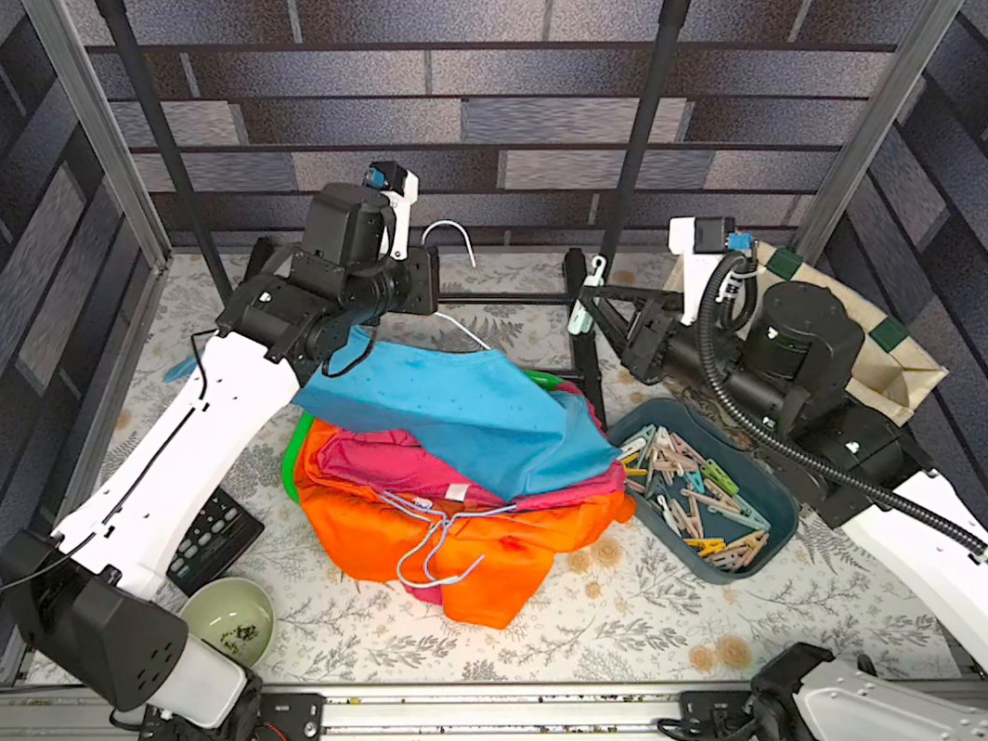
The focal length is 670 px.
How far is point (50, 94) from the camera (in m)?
0.947
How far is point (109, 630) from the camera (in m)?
0.394
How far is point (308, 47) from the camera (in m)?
0.977
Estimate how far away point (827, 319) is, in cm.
47.8
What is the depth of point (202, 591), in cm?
79.7
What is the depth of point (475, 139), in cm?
110.7
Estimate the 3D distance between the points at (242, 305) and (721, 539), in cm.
70.6
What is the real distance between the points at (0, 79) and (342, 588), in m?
0.769
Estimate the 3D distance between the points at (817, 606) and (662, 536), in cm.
20.3
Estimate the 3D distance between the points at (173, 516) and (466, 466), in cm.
47.3
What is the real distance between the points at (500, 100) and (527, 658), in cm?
78.4
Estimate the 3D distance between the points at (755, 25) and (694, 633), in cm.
82.2
